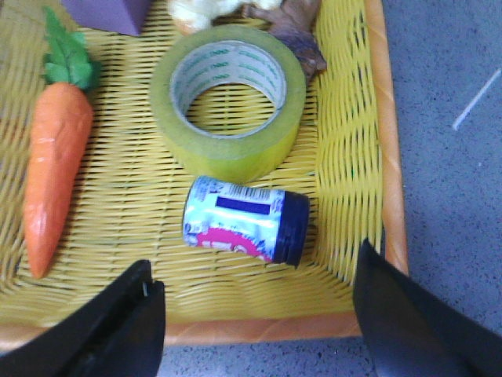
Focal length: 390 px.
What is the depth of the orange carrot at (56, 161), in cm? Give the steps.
Physical span ≈ 17.8 cm
Opposite edges: (41, 276), (73, 33)
Span in the image = √((73 - 41)² + (276 - 33)²) = 245 px
Depth = focal length · physical span / span in the image = 390 · 17.8 / 245 = 28.3 cm
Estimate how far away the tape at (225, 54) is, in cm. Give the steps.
Physical span ≈ 10.8 cm
Opposite edges: (150, 87), (300, 116)
Span in the image = √((300 - 150)² + (116 - 87)²) = 153 px
Depth = focal length · physical span / span in the image = 390 · 10.8 / 153 = 27.5 cm
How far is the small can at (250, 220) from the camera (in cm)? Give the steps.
Physical span ≈ 7.7 cm
Opposite edges: (185, 207), (306, 232)
Span in the image = √((306 - 185)² + (232 - 207)²) = 124 px
Depth = focal length · physical span / span in the image = 390 · 7.7 / 124 = 24.2 cm
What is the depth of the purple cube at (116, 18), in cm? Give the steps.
Physical span ≈ 6.1 cm
Opposite edges: (73, 18), (145, 18)
Span in the image = 145 - 73 = 72 px
Depth = focal length · physical span / span in the image = 390 · 6.1 / 72 = 33.0 cm
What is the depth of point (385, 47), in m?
0.267
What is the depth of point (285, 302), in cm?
23.0
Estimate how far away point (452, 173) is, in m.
0.307
